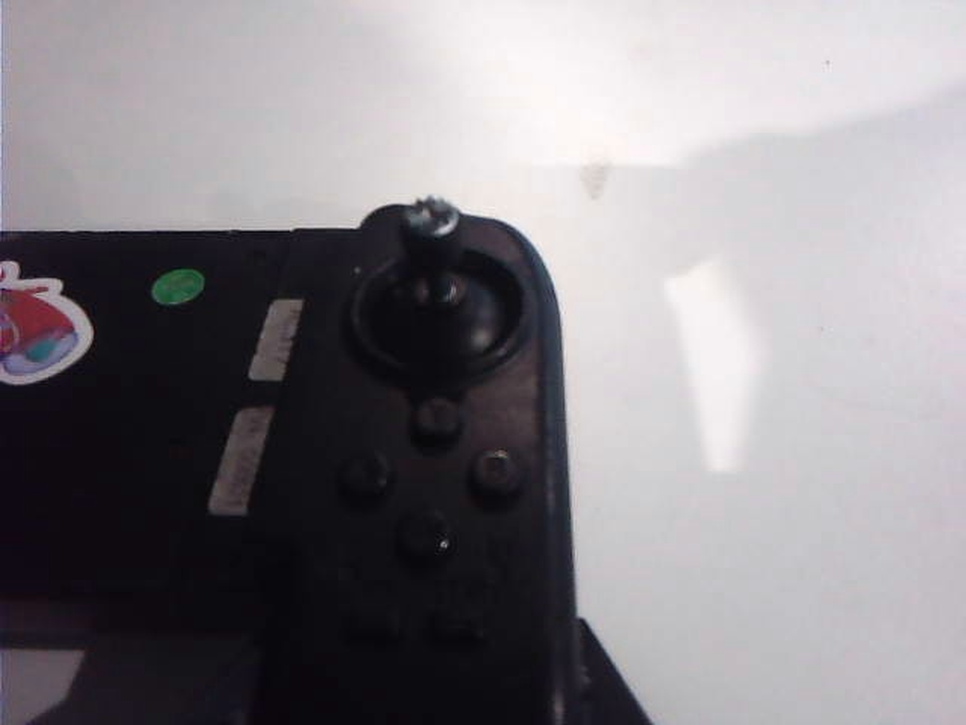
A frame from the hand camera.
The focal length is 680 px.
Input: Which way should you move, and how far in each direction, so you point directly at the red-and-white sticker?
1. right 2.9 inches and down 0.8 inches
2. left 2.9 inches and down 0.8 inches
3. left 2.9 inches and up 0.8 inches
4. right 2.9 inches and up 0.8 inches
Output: 3. left 2.9 inches and up 0.8 inches
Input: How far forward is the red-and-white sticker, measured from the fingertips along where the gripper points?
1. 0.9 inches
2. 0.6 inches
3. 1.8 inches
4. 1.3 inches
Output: 3. 1.8 inches
